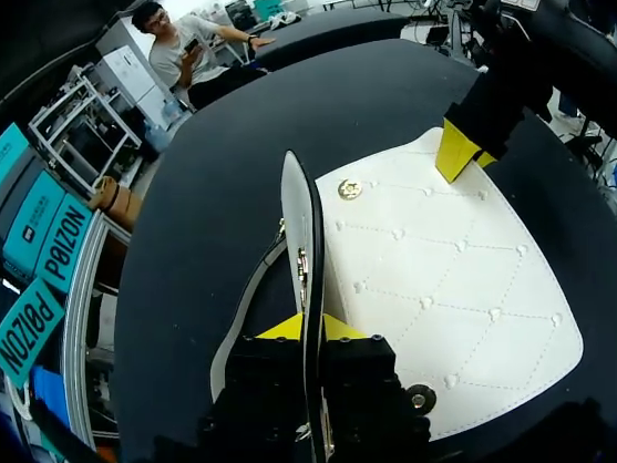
Out of the white bag at 445,290 and the spot at pixel 267,233, which is closer in? Format: JSON
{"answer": "white bag at 445,290"}
How far is the spot at pixel 454,166 from where the picture was taken? Give it in cm. Format: JSON
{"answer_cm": 13.1}
camera to the spot at pixel 453,79 distance pls
Give it in cm. Format: JSON
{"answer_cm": 27.5}
Tell me the distance between the camera and the spot at pixel 155,166. Give it in cm. Format: JSON
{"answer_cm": 280.8}
Less than 30 cm from the camera: is that where the spot at pixel 260,280 is? Format: JSON
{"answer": true}
